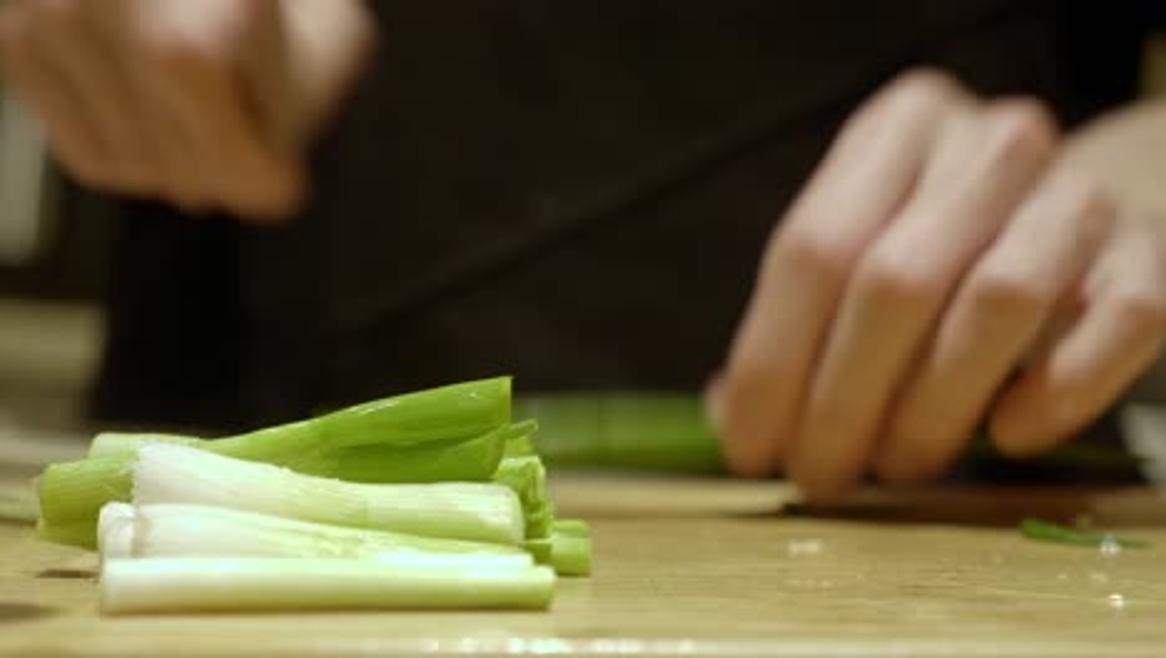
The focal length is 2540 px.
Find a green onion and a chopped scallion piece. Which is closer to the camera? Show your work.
Green onion: at (310, 452), depth: about 45.2 cm
Chopped scallion piece: at (315, 584), depth: about 40.8 cm
Compare the depths: 40.8 < 45.2
Answer: chopped scallion piece
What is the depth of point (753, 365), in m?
0.595
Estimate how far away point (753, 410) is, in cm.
60.4
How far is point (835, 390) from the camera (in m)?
0.593
